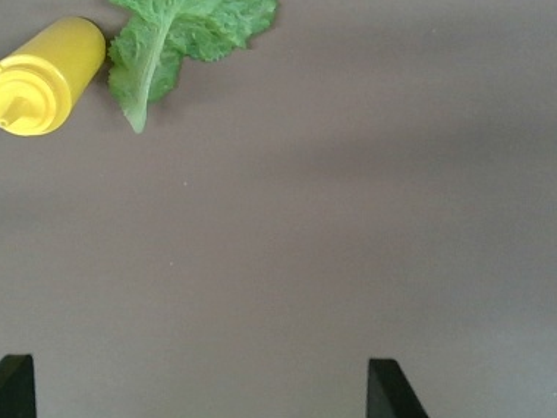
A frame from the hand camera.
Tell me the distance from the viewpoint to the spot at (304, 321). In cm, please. About 57.9 centimetres.
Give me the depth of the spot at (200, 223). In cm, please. Looks like 51.4 centimetres.
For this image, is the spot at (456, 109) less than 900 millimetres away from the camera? yes
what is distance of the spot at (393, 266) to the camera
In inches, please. The depth is 22.0 inches.
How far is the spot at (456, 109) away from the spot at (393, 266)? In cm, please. The distance is about 16.2 centimetres.
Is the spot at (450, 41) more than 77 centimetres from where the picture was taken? no
